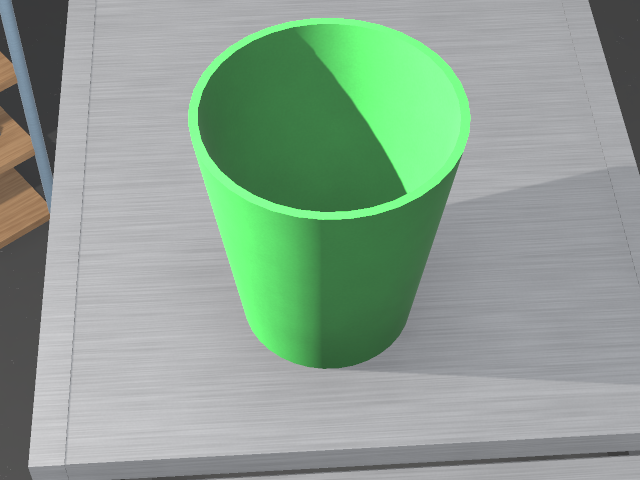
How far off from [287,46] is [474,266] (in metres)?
0.12

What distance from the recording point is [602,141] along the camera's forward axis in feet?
1.79

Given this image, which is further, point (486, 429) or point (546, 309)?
point (546, 309)

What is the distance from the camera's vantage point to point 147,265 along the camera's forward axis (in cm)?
50.4

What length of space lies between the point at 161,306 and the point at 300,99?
0.10 m

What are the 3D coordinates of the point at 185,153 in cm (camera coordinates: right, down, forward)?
(-5.6, -3.6, 54.1)

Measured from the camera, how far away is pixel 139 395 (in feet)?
1.53

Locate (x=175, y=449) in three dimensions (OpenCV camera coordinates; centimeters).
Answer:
(-5.0, 7.3, 45.3)

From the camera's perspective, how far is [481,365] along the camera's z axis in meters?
0.47

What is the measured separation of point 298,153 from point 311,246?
0.276ft

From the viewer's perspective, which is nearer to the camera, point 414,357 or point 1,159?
point 414,357

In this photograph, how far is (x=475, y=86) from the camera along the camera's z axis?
22.30 inches

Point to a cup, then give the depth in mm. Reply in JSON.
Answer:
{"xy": [328, 153], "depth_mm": 481}

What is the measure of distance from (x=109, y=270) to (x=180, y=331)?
0.04 meters

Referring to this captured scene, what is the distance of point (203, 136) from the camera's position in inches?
16.57

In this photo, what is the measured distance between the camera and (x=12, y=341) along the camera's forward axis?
2265 millimetres

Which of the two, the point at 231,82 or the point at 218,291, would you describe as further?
the point at 218,291

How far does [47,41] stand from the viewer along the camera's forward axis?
9.020 ft
